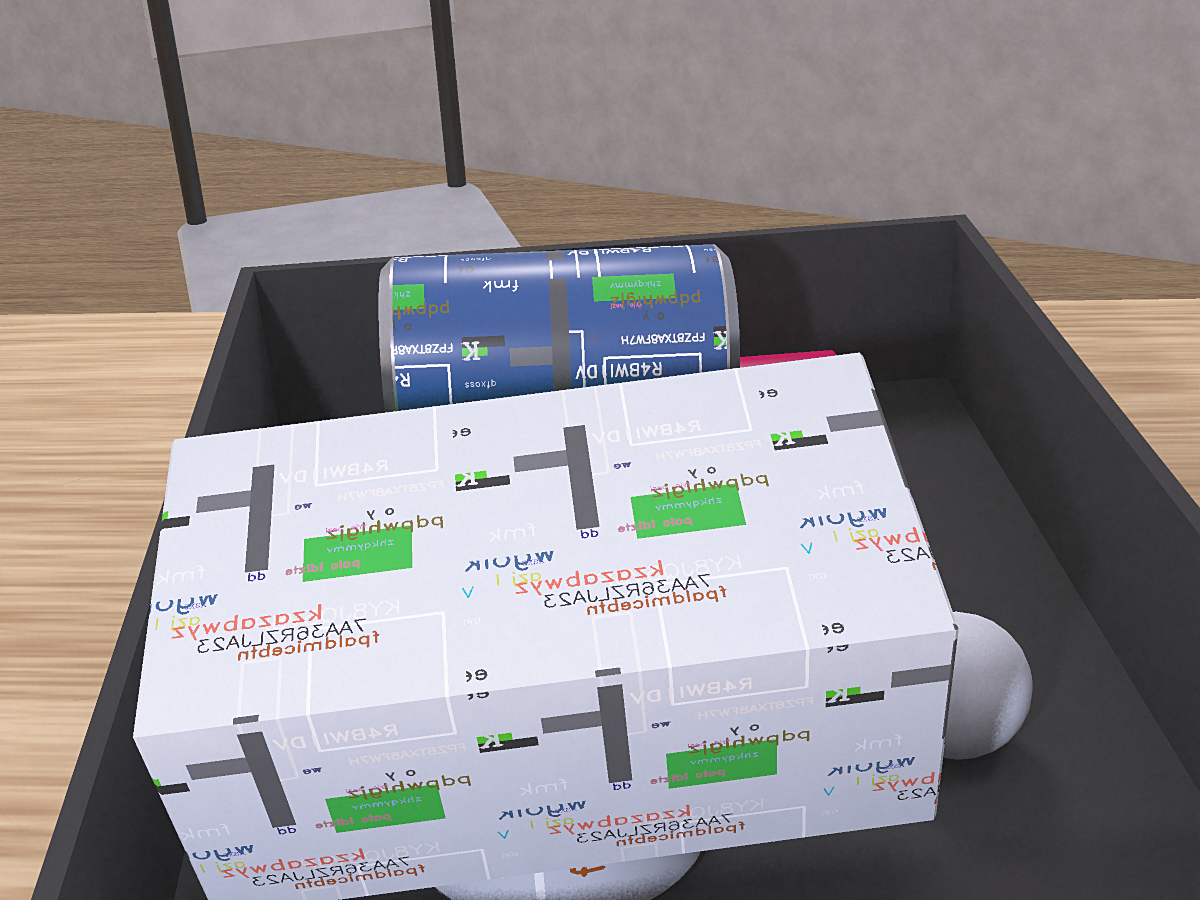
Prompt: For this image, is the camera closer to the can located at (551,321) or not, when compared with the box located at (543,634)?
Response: no

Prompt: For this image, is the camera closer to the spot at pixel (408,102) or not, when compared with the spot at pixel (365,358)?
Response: no

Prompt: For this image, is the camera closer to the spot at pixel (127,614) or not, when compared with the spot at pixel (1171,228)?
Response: yes

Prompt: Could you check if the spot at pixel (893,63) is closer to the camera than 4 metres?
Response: yes

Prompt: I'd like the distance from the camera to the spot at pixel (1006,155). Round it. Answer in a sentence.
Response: It's roughly 3.2 metres from the lens.

